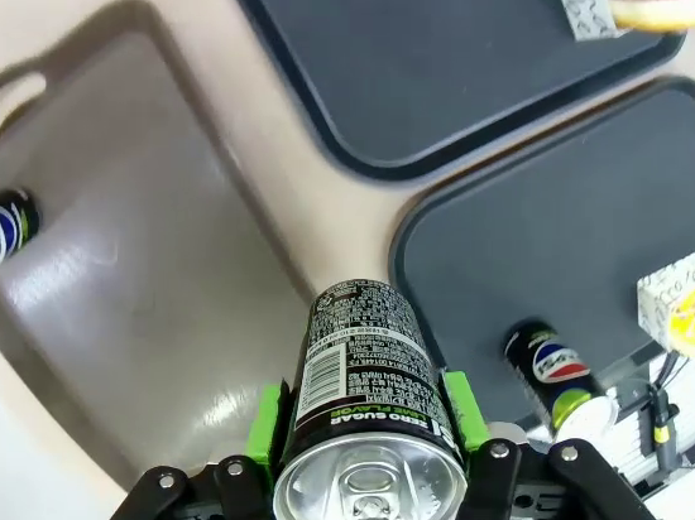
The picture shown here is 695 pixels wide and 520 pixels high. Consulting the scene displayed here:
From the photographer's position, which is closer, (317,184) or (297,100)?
(297,100)

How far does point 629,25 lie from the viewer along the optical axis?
22.9 centimetres

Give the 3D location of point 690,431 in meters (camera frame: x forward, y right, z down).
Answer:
(0.706, 0.709, 0.347)

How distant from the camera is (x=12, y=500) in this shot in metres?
0.451

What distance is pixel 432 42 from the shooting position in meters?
0.283

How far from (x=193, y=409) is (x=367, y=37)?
33.8 cm

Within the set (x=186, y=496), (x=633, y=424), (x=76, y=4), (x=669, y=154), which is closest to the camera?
(x=186, y=496)

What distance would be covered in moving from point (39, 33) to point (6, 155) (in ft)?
0.327

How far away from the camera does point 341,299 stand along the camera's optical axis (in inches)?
7.01

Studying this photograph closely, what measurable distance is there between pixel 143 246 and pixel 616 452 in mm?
830

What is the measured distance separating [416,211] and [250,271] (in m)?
0.130

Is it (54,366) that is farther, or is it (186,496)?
(54,366)

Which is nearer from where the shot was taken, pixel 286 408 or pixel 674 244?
pixel 286 408

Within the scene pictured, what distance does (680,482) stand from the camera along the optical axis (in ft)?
2.271

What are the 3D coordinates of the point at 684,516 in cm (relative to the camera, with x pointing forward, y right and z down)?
(76.5, 82.9, 61.8)

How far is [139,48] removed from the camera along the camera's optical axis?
0.268 metres

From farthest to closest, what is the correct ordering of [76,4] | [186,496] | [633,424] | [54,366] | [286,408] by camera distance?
[633,424] > [54,366] > [76,4] > [286,408] > [186,496]

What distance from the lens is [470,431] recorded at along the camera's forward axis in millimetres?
112

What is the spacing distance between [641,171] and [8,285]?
0.555m

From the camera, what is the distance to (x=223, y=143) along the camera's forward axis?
0.983 feet

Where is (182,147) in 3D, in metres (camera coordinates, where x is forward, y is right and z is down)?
(0.297, -0.114, -0.079)

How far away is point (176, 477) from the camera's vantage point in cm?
9.8

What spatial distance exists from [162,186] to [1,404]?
1.076 feet
